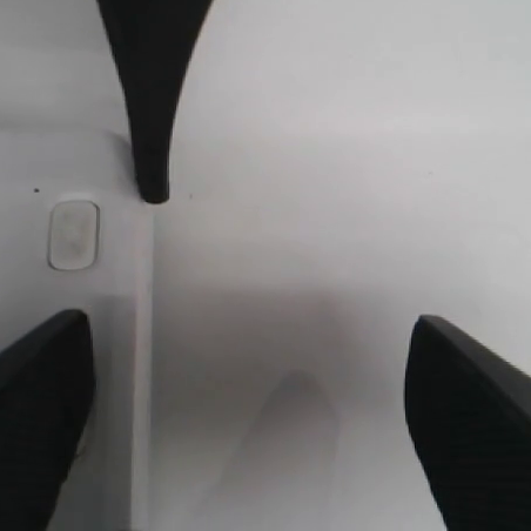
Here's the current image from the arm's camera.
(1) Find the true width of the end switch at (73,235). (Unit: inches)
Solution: It measures about 0.4 inches.
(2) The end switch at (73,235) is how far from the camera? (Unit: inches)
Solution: Depth: 5.1 inches.
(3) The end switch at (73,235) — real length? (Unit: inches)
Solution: I'd guess 0.6 inches.
